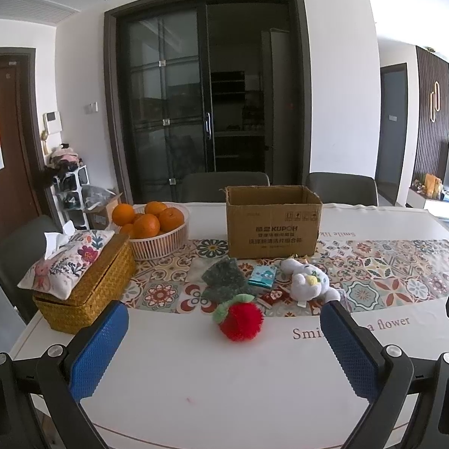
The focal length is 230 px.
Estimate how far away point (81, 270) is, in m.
0.39
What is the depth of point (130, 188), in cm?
189.8
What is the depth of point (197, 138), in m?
1.69
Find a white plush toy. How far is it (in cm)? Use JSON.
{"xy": [306, 284], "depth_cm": 42.2}
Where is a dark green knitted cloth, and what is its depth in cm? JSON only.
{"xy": [223, 282], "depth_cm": 49.9}
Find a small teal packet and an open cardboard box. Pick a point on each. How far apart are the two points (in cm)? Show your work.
Small teal packet: pixel (263, 275), depth ≈ 49.8 cm
Open cardboard box: pixel (272, 221), depth ≈ 54.0 cm
Difference in the image plane ≈ 12.3 cm
Depth difference = 54.0 - 49.8 = 4.2 cm
Straight-line distance = √(difference in the image plane² + depth difference²) = √(12.3² + 4.2²) = 13.0 cm
